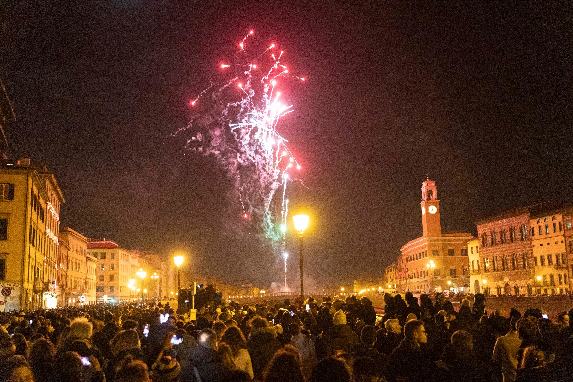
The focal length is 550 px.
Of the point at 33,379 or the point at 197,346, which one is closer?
the point at 33,379

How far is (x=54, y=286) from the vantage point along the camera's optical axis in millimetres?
57219

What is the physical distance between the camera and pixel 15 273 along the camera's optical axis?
41.1 meters

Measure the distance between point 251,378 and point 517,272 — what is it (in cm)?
7176

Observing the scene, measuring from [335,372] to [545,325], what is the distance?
4651mm

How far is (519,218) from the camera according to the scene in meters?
71.4

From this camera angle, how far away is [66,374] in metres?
4.80

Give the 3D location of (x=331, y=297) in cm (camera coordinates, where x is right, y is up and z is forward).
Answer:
(548, -1282, 6681)

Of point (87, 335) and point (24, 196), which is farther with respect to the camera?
point (24, 196)

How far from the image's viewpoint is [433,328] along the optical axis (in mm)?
8539

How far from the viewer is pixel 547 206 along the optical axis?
68.1m

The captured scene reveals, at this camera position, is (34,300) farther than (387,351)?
Yes

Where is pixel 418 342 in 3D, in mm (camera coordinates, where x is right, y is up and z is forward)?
(1633, -1868, 6852)

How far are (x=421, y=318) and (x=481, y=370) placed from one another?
14.7ft

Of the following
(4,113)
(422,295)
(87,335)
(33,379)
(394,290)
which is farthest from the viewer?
(394,290)

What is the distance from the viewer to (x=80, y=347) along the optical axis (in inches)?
265

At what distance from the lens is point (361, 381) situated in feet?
16.0

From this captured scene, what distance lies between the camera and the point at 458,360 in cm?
564

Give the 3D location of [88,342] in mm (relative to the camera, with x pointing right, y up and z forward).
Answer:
(-2474, -1890, 6938)

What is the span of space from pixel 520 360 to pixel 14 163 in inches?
1791

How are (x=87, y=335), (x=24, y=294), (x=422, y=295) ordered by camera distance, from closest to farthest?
(x=87, y=335) → (x=422, y=295) → (x=24, y=294)

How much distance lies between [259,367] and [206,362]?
2192 mm

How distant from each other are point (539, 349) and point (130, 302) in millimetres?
46542
